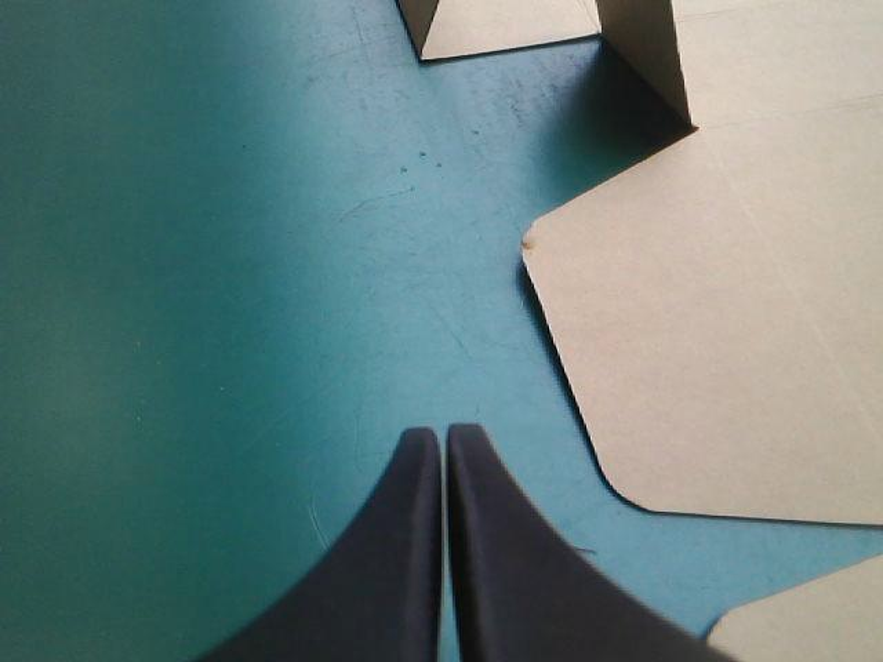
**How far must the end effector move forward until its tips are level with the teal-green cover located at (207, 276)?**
Looks like 17.4 centimeters.

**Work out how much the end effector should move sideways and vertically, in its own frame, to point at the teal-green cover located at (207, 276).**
Shift 9.7 centimeters to the left and 2.3 centimeters down.

